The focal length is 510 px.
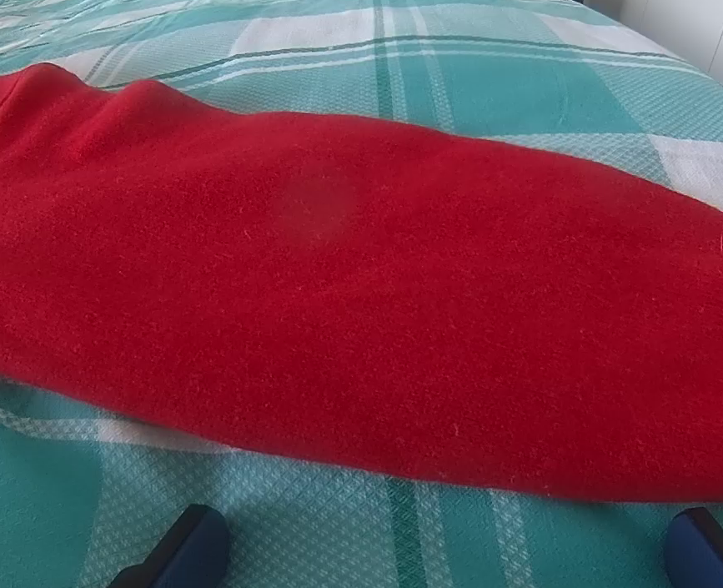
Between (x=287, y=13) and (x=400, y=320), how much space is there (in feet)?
0.916

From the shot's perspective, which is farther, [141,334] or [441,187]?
[441,187]

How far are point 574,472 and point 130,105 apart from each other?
0.637ft

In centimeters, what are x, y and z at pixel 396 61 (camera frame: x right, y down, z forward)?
(1.2, -10.6, 21.6)

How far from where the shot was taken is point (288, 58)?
0.231m

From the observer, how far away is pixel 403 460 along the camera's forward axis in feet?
0.314

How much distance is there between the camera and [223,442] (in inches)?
4.05

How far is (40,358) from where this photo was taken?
0.112 metres

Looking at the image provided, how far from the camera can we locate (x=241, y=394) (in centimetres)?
10.1

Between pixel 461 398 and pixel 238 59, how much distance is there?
0.218m

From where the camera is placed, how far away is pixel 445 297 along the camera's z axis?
0.110 m

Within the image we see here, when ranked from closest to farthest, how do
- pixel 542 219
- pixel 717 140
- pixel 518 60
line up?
pixel 542 219
pixel 717 140
pixel 518 60

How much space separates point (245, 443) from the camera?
102mm

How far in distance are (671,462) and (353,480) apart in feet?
0.215

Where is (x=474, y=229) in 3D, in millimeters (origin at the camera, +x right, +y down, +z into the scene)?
(28, -16, 124)

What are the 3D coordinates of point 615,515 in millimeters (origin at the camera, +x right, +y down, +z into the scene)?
(50, 44, 87)

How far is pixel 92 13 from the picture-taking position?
0.456 m

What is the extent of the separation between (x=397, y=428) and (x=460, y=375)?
0.053 feet

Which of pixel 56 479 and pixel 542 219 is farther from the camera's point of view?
pixel 542 219

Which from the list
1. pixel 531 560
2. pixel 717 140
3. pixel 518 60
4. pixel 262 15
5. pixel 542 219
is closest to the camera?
pixel 531 560

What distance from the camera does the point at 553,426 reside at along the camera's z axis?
0.092 meters

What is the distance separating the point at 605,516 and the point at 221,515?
0.252ft

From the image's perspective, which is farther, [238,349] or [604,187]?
[604,187]
